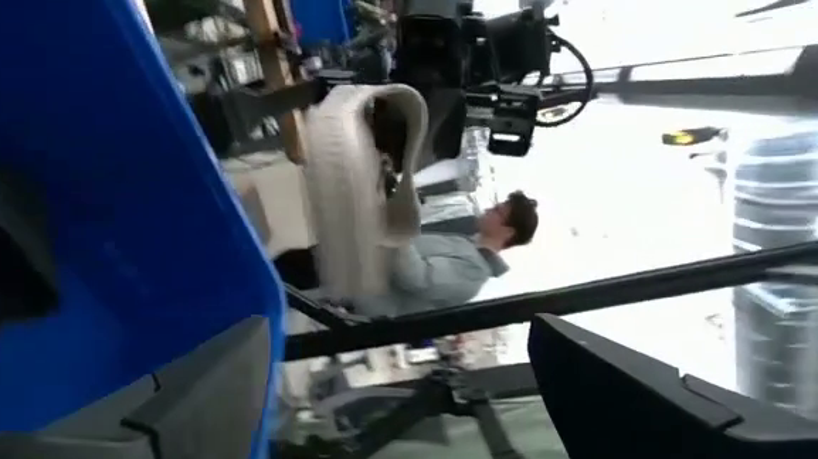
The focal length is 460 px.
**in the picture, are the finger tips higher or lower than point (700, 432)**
higher

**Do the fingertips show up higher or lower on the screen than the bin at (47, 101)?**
lower

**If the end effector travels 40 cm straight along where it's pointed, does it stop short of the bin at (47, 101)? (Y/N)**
N

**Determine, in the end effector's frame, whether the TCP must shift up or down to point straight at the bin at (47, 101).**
up

